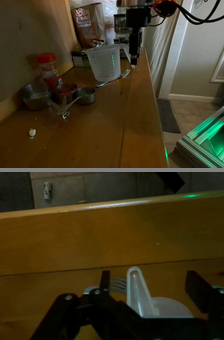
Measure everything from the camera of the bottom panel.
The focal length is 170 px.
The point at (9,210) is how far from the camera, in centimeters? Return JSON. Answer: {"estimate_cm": 105.3}
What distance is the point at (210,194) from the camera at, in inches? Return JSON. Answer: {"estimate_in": 8.2}
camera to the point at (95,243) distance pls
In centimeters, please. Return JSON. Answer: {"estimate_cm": 23.2}
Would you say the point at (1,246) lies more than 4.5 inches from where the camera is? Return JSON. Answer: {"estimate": true}
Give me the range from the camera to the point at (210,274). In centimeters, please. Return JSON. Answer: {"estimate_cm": 23.9}
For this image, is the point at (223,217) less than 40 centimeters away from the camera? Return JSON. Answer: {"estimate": true}
